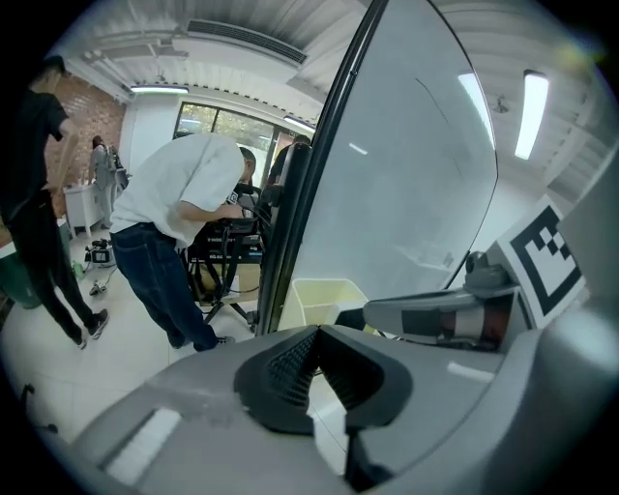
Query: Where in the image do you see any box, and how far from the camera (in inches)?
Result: x=324, y=294, 9.4 inches
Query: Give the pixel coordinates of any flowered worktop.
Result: I don't see any flowered worktop in this image.
